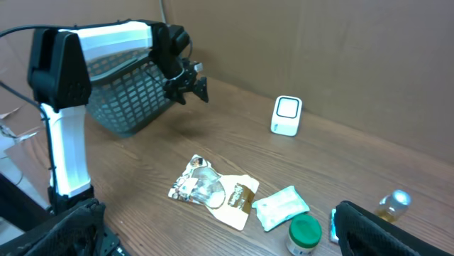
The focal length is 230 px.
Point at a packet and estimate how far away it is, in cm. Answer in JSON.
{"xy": [224, 192], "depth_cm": 63.3}
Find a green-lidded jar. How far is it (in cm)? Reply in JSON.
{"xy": [305, 231], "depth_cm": 48.7}
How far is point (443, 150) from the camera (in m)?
0.68
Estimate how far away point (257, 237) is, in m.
0.56
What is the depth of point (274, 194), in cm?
62.4
